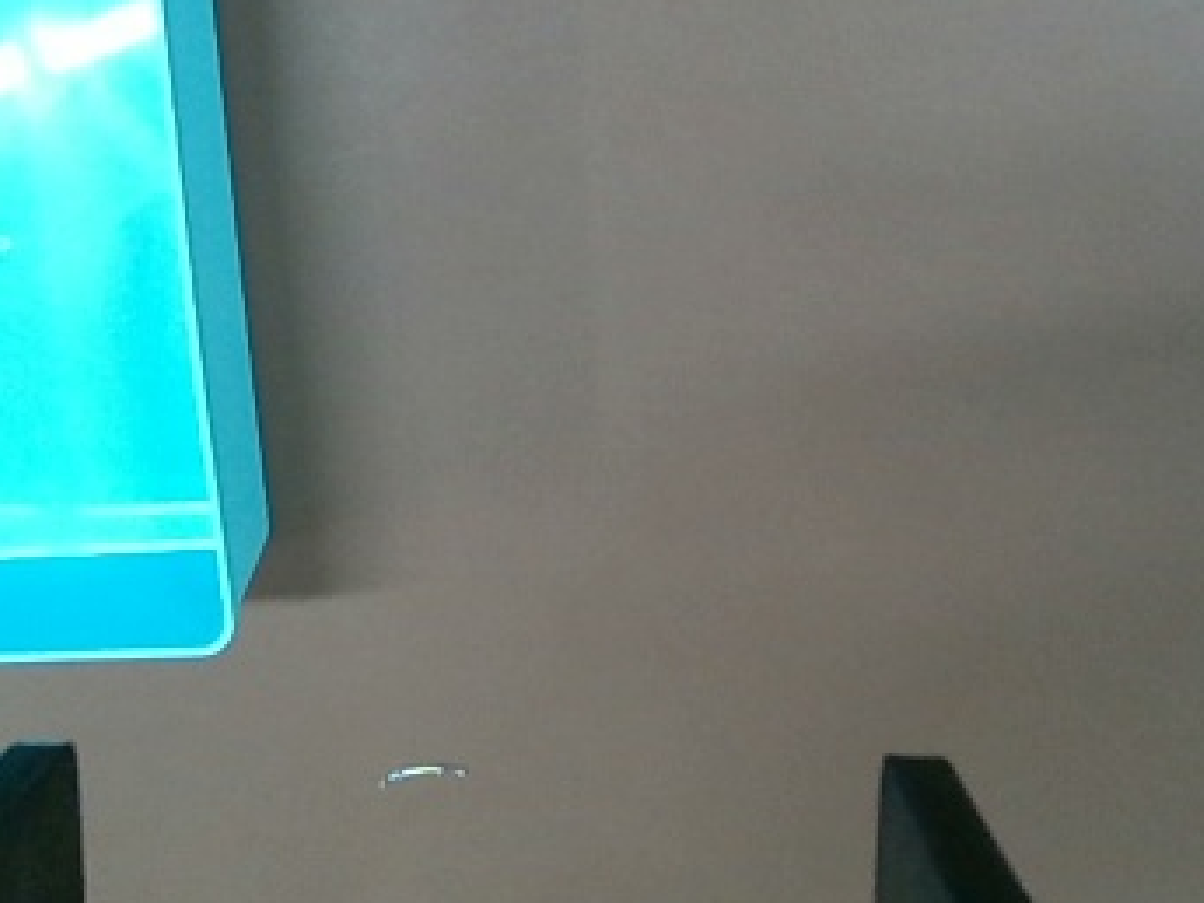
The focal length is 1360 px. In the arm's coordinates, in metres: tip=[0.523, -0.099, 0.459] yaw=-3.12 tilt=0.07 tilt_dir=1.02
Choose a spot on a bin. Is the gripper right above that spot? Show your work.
Bin: at (215, 344)
Where the gripper would land: (582, 308)
Offset right in the picture ~ -0.154 m
Offset up in the picture ~ -0.005 m
Picture right, in the arm's axes = (cos(yaw), sin(yaw)) = (cos(-3.12), sin(-3.12)) = (-1.000, -0.022)
Picture up, in the arm's axes = (-sin(yaw), cos(yaw)) = (0.022, -1.000)
Move = offset right * picture right + offset up * picture up = -0.154 * (-1.000, -0.022) + (-0.005) * (0.022, -1.000) = (0.154, 0.008) m
Goal = tip + move = (0.523, -0.099) + (0.154, 0.008) = (0.677, -0.091) m
Distance to move = sqrt(0.154**2 + 0.008**2) = 0.154 m
Lined up (within 0.02 m)? 0.154 >= 0.02, so no
